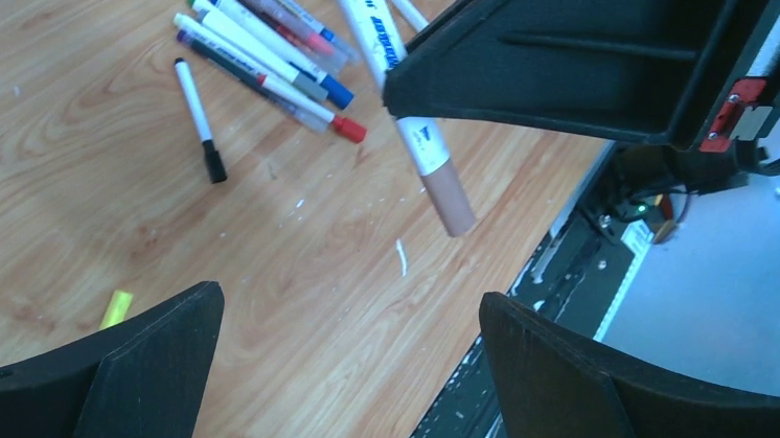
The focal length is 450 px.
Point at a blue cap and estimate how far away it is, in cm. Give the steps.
Location: (340, 95)
Opposite edges: (322, 82), (348, 102)
Span in the image = sqrt((348 - 322)^2 + (102 - 82)^2) = 33 px
True span: about 2.9 cm
Distance from the camera = focal length * true span / span in the image = 450 * 2.9 / 33 = 39.5 cm
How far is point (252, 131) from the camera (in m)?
0.380
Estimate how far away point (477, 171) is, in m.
0.469
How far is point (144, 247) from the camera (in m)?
0.334
